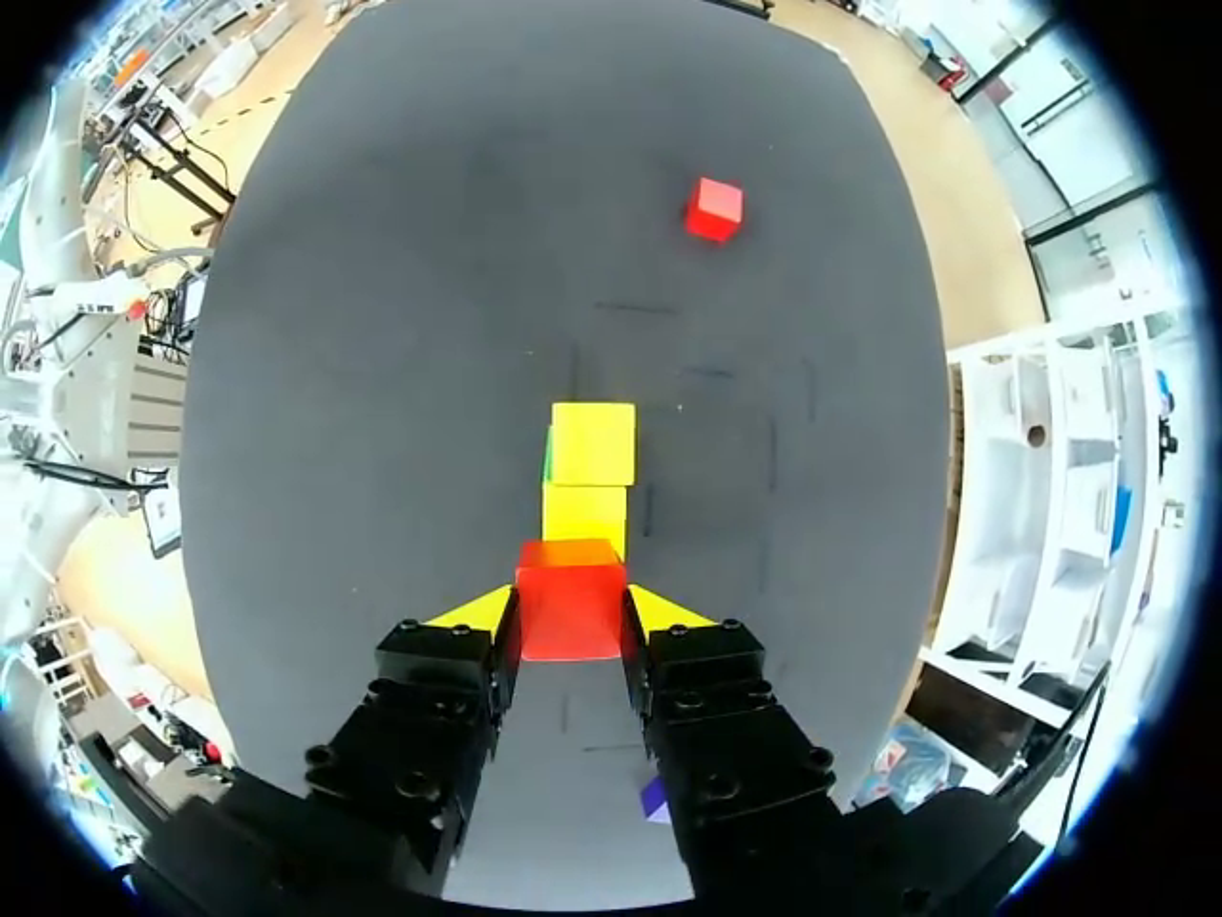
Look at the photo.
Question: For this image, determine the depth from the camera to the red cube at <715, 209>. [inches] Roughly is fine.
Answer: Depth: 8 in.

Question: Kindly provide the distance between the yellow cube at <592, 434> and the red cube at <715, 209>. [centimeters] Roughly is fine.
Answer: I'd say 18 cm.

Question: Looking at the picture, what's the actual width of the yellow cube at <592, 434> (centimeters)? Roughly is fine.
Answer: About 3 cm.

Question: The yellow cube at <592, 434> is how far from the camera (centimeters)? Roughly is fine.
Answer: About 14 cm from the camera.

